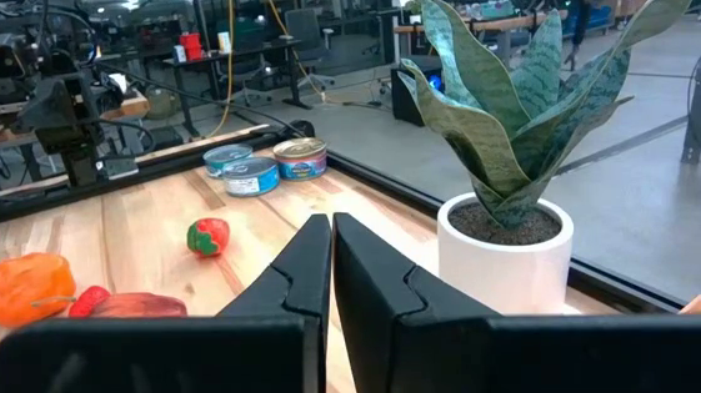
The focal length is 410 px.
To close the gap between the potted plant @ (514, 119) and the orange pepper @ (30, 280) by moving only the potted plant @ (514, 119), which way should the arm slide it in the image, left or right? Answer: Left.
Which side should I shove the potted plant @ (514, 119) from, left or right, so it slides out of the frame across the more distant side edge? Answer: Right.
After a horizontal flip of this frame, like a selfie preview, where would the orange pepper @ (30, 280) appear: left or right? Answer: Right.
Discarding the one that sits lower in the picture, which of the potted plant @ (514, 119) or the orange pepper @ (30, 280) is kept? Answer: The potted plant.
